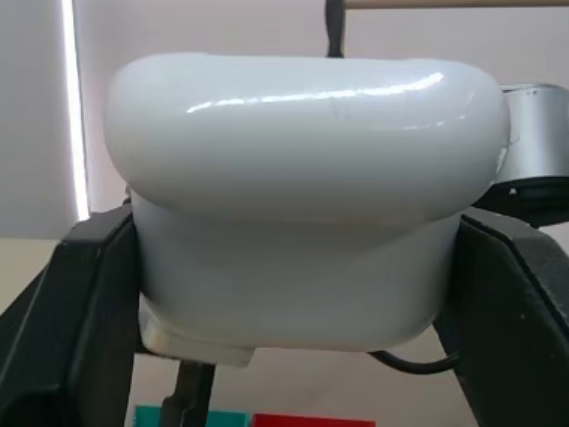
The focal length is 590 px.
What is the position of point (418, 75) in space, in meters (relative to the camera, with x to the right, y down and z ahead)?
(0.017, -0.018, 0.076)

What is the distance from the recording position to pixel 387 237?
0.09 metres

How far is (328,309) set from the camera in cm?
9.2

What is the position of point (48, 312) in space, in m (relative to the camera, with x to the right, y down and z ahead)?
(-0.027, 0.012, 0.067)

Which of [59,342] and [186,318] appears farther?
[186,318]

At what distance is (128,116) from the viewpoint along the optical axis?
0.07 m

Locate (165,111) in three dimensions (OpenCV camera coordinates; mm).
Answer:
(-15, -13, 73)

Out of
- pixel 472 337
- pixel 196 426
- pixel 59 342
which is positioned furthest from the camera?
pixel 196 426

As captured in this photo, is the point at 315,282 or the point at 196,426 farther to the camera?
the point at 196,426

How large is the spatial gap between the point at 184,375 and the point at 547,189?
190 millimetres

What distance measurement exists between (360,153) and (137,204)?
1.41 inches

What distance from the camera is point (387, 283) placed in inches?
3.53

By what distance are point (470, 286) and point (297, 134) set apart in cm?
3.7

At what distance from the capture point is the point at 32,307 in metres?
0.07

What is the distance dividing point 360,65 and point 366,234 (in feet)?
0.08

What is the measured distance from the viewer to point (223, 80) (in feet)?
0.25

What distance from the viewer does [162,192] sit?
77mm

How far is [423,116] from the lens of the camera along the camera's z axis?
7.3 centimetres

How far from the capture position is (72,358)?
6.2cm

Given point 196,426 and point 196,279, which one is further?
point 196,426

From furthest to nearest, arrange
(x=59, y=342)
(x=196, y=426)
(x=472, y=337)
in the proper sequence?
(x=196, y=426), (x=472, y=337), (x=59, y=342)

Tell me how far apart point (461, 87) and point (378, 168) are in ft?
0.05

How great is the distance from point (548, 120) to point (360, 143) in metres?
0.26
